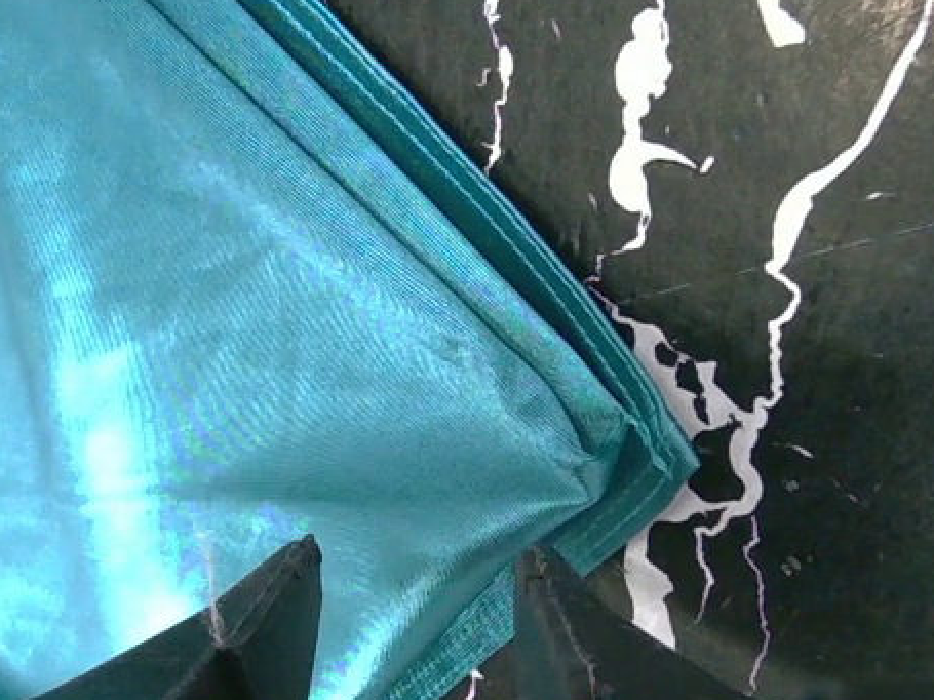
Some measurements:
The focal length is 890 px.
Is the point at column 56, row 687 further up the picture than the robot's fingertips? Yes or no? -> No.
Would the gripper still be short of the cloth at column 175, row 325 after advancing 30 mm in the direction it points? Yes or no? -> Yes.
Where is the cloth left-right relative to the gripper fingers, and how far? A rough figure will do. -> About 55 mm left.
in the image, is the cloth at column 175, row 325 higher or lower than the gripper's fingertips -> In the image, the cloth at column 175, row 325 appears higher than the gripper's fingertips.
